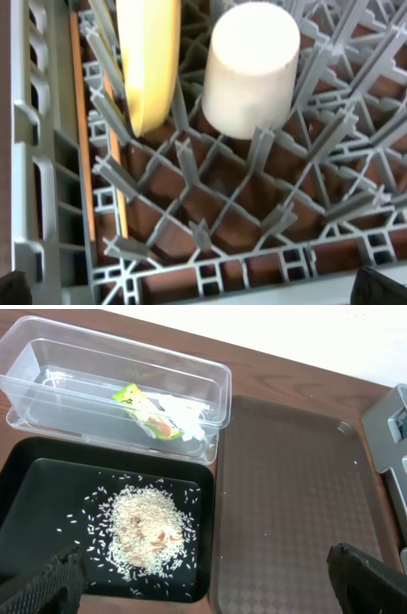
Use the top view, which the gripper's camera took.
Q: how far do my fingers have to go to hit the plate located at (142, 60), each way
A: Left 0.023 metres, up 0.057 metres and forward 0.112 metres
Q: If I want the fingers aimed exactly at the cup located at (248, 68), how do I shift them without going forward?
A: Right 0.040 metres and up 0.049 metres
Q: how far forward must the claw go to be level with the cup located at (248, 68)
A: 0.147 metres
Q: Quick one: fingertip distance to the chopsticks located at (83, 131)?
A: 0.242 metres
